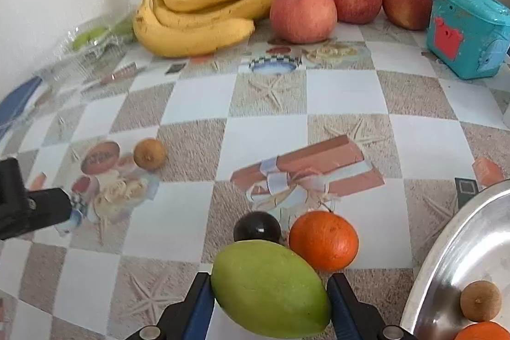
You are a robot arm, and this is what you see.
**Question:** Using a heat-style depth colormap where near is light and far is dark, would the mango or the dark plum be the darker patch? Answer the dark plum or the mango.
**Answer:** The dark plum.

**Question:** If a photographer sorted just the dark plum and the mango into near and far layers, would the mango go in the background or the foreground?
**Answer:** The foreground.

